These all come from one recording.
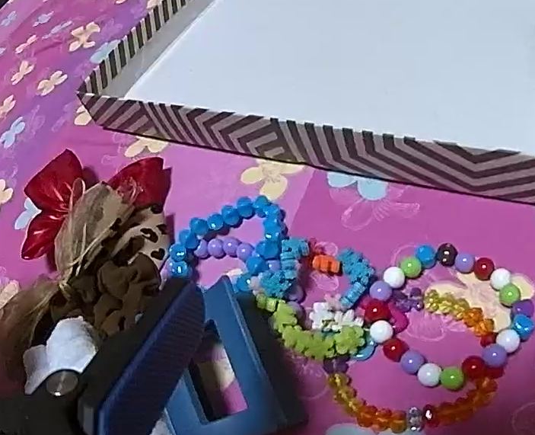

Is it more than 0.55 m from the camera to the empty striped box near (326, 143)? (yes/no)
No
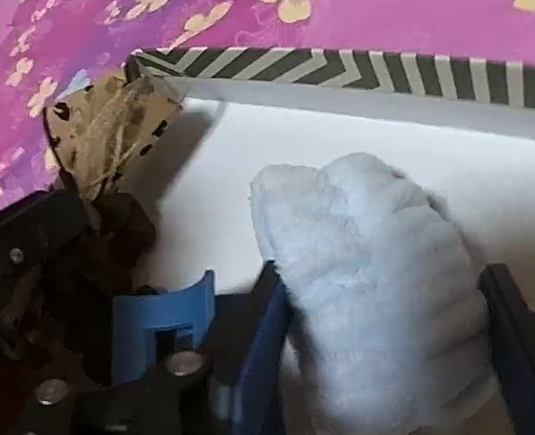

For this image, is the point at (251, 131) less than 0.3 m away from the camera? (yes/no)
Yes
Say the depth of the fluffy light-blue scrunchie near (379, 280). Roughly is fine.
0.10 m
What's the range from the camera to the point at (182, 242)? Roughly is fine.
0.19 m
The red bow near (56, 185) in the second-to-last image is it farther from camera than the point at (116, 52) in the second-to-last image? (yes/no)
No
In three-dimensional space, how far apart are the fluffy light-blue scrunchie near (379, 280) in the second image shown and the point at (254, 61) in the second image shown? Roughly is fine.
0.11 m
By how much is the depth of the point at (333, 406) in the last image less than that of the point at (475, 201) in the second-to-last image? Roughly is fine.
0.11 m
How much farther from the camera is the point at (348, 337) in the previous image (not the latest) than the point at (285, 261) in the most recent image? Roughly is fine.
0.07 m
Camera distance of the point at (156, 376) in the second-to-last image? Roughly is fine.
0.09 m
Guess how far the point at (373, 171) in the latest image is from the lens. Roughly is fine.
0.13 m
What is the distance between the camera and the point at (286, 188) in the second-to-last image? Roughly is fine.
0.26 m
